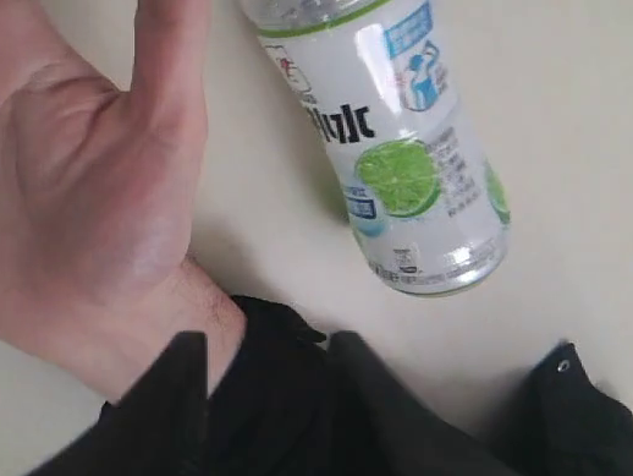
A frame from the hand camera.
(1) What planar move lines the claw up with the bottle at (342, 9), no forward motion?
a) 2.5 centimetres left; 6.6 centimetres up b) 2.5 centimetres right; 6.6 centimetres up c) 2.5 centimetres right; 6.6 centimetres down d) 2.5 centimetres left; 6.6 centimetres down
Solution: b
(2) Along the gripper's pointing direction, how far is the fingertip plane from the bottle at (342, 9)?
a) 2.7 centimetres b) 10.6 centimetres c) 6.7 centimetres d) 4.3 centimetres
Solution: b
